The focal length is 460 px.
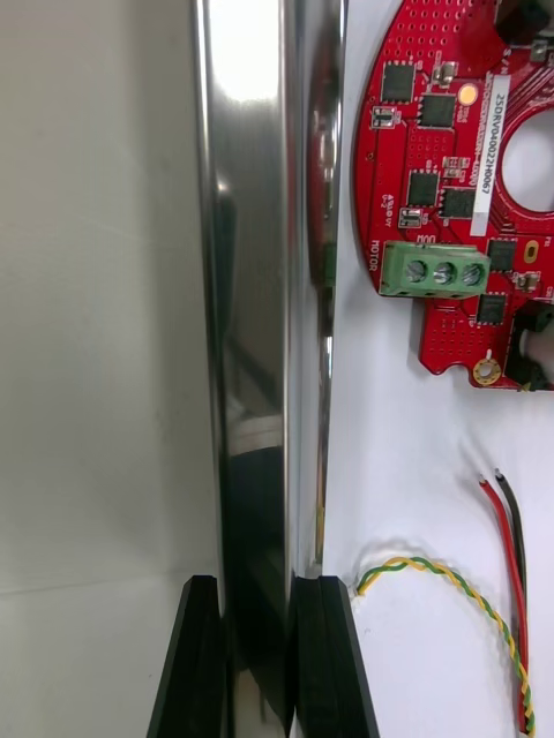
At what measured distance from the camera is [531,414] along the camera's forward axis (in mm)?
110

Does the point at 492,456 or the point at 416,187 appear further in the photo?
the point at 492,456

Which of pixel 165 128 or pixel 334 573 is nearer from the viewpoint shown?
pixel 165 128

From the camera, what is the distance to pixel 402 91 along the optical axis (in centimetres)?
8.2

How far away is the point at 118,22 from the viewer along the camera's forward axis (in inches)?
3.06

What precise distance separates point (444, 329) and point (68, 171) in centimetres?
7.9

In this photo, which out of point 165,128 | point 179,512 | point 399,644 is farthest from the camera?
point 399,644

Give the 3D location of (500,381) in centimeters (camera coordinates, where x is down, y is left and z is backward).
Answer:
(0.3, -5.1, -9.8)

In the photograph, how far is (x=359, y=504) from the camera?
10.9 centimetres

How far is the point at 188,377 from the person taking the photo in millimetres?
95

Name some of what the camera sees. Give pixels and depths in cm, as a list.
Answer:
- circuit board [463,186]: 8.8 cm

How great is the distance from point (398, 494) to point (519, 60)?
0.302ft

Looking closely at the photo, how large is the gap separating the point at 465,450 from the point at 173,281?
0.257 ft

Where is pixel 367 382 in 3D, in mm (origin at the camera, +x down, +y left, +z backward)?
(3, -22, -100)

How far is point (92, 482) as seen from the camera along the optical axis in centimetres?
9.8

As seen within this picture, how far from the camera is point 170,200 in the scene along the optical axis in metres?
0.086

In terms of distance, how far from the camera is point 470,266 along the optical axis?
8.5cm
